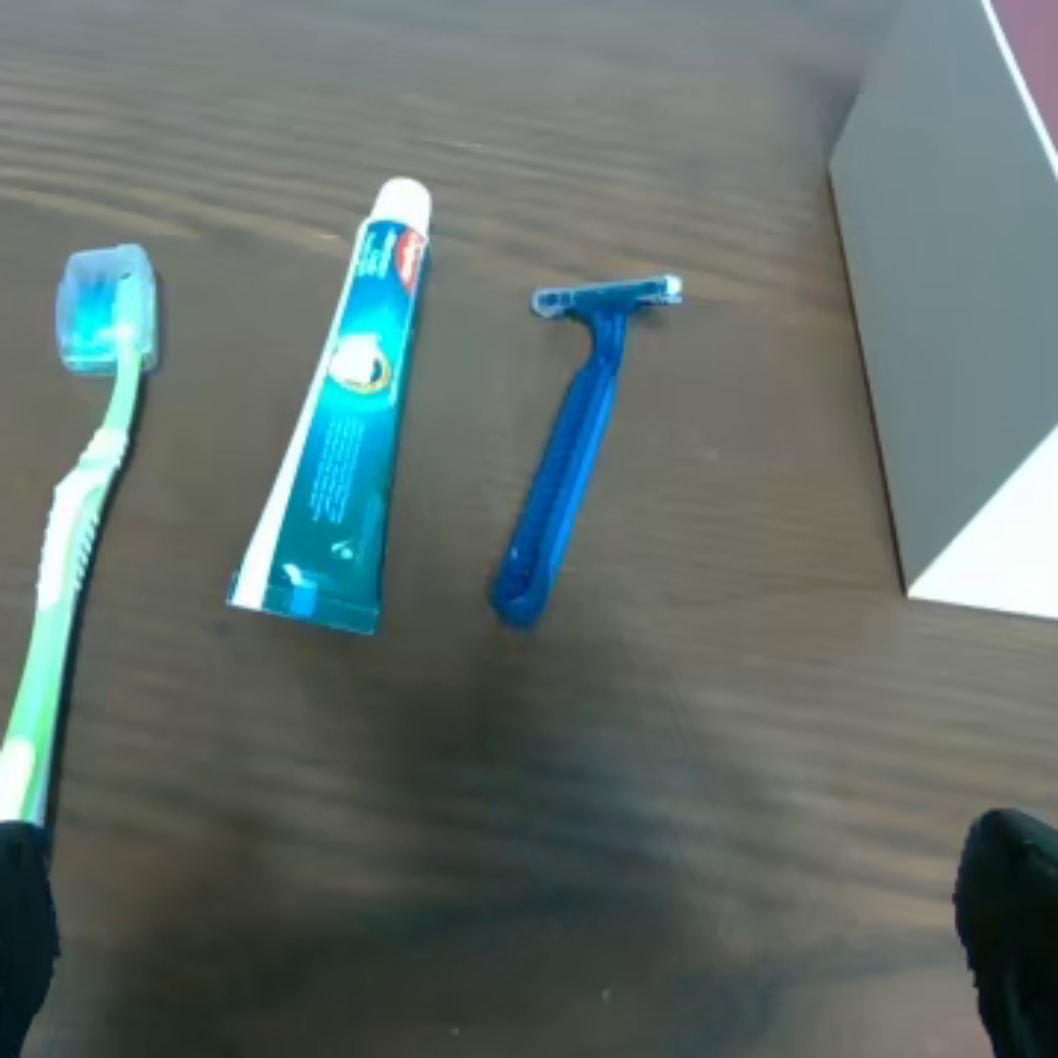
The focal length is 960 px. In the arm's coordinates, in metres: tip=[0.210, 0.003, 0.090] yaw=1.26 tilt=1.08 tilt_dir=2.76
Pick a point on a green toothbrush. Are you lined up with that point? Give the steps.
Green toothbrush: at (107, 292)
Where the gripper would land, going straight down: (408, 1026)
Error right in the picture ≈ -0.092 m
Error up in the picture ≈ 0.172 m
Picture right, in the arm's axes = (cos(yaw), sin(yaw)) = (cos(1.26), sin(1.26)) = (0.306, 0.952)
Picture up, in the arm's axes = (-sin(yaw), cos(yaw)) = (-0.952, 0.306)
Move = error right × picture right + error up × picture up = -0.092 × (0.306, 0.952) + 0.172 × (-0.952, 0.306) = (-0.192, -0.035) m
New position = tip + move = (0.210, 0.003) + (-0.192, -0.035) = (0.018, -0.032) m
Distance to move = √((-0.192)² + (-0.035)²) = 0.195 m
Lined up (within 0.02 m)? 0.195 ≥ 0.02, so no
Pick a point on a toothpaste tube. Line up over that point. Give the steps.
Toothpaste tube: at (310, 577)
Where the gripper would land, going straight down: (408, 1026)
Error right in the picture ≈ -0.028 m
Error up in the picture ≈ 0.090 m
Picture right, in the arm's axes = (cos(yaw), sin(yaw)) = (cos(1.26), sin(1.26)) = (0.306, 0.952)
Picture up, in the arm's axes = (-sin(yaw), cos(yaw)) = (-0.952, 0.306)
Move = error right × picture right + error up × picture up = -0.028 × (0.306, 0.952) + 0.090 × (-0.952, 0.306) = (-0.094, 0.001) m
New position = tip + move = (0.210, 0.003) + (-0.094, 0.001) = (0.116, 0.004) m
Distance to move = √((-0.094)² + 0.001²) = 0.094 m
Lined up before the move (within 0.02 m)? 0.094 ≥ 0.02, so no
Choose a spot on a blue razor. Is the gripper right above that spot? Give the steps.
Blue razor: at (603, 304)
Where the gripper would land, going straight down: (408, 1026)
Error right in the picture ≈ 0.047 m
Error up in the picture ≈ 0.194 m
Picture right, in the arm's axes = (cos(yaw), sin(yaw)) = (cos(1.26), sin(1.26)) = (0.306, 0.952)
Picture up, in the arm's axes = (-sin(yaw), cos(yaw)) = (-0.952, 0.306)
Move = error right × picture right + error up × picture up = 0.047 × (0.306, 0.952) + 0.194 × (-0.952, 0.306) = (-0.170, 0.104) m
New position = tip + move = (0.210, 0.003) + (-0.170, 0.104) = (0.040, 0.107) m
Distance to move = √((-0.170)² + 0.104²) = 0.199 m
Lined up (within 0.02 m)? 0.199 ≥ 0.02, so no
